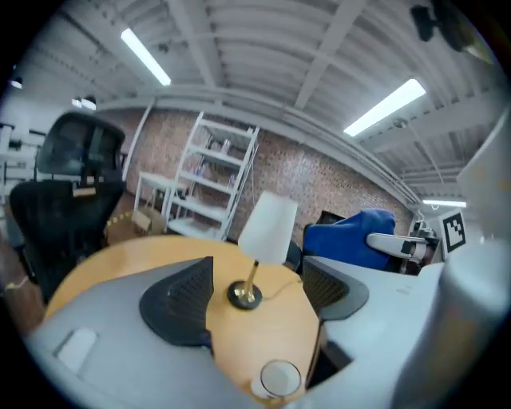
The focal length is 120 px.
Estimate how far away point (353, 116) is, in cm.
155.5
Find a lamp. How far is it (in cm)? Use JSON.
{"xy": [265, 237], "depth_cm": 30.8}
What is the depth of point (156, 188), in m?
2.32
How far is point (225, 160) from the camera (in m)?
1.71
